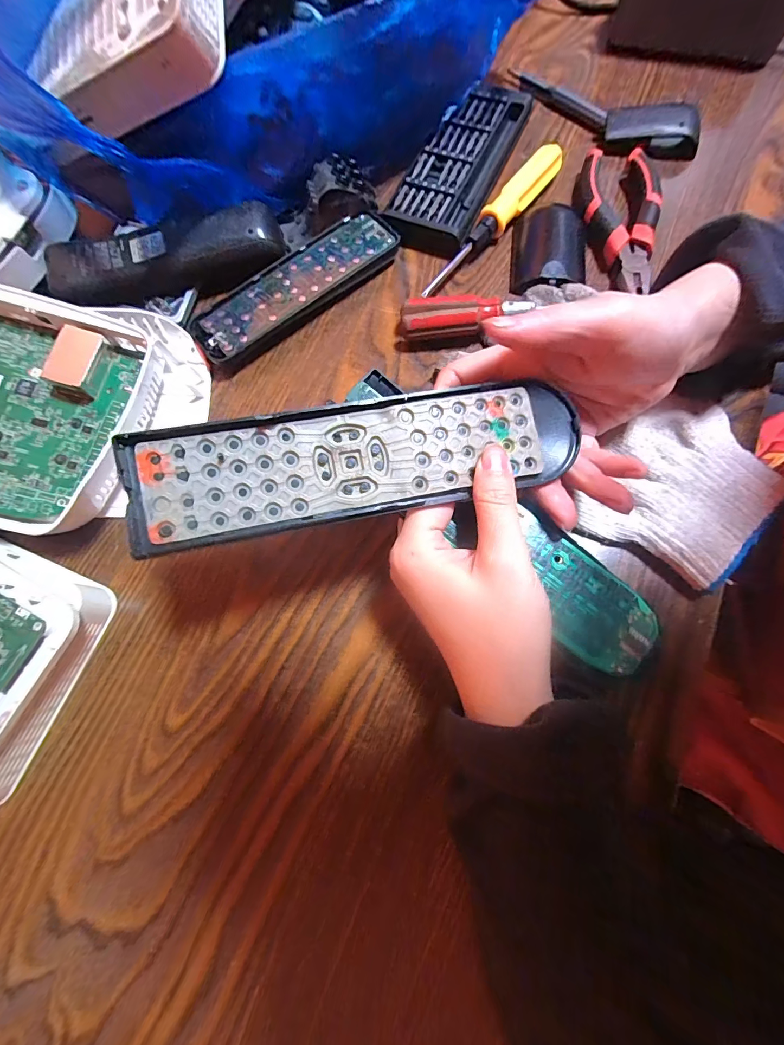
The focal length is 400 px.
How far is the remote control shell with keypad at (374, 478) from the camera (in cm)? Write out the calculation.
Edges: (128, 498), (577, 420)
Real size across the view ≈ 19.6 cm
Size in the image = √((577 - 128)² + (498 - 420)²) = 456 px
Depth = focal length · real size / size in the image = 400 · 19.6 / 456 = 17.2 cm
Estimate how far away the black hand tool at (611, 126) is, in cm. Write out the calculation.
Edges: (518, 86), (700, 119)
Real size across the view ≈ 14.4 cm
Size in the image = √((700 - 518)² + (119 - 86)²) = 185 px
Depth = focal length · real size / size in the image = 400 · 14.4 / 185 = 31.1 cm
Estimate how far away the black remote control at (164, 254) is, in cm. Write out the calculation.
Edges: (46, 287), (283, 236)
Real size across the view ≈ 16.4 cm
Size in the image = √((283 - 46)² + (287 - 236)²) = 242 px
Depth = focal length · real size / size in the image = 400 · 16.4 / 242 = 27.1 cm
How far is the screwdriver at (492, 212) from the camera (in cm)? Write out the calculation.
Edges: (561, 148), (422, 296)
Real size across the view ≈ 14.2 cm
Size in the image = √((561 - 422)² + (296 - 148)²) = 203 px
Depth = focal length · real size / size in the image = 400 · 14.2 / 203 = 28.0 cm
